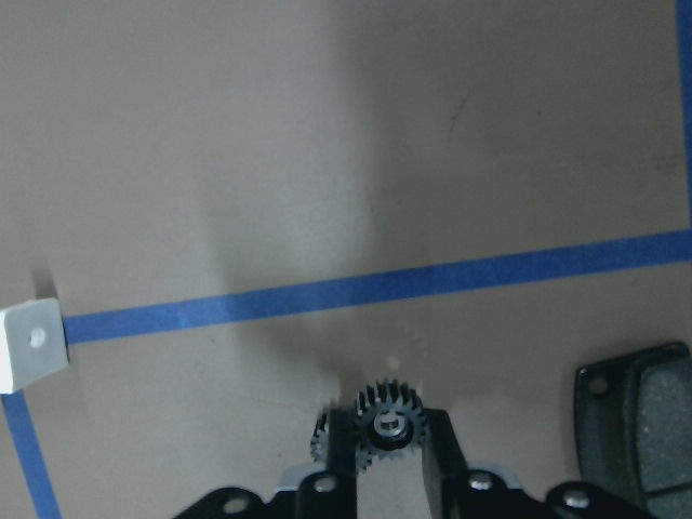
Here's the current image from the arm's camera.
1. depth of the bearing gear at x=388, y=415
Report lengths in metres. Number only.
0.149
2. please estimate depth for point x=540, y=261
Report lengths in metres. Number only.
0.159
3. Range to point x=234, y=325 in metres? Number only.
0.171
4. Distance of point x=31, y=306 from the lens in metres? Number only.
0.162
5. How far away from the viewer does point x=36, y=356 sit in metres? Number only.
0.162
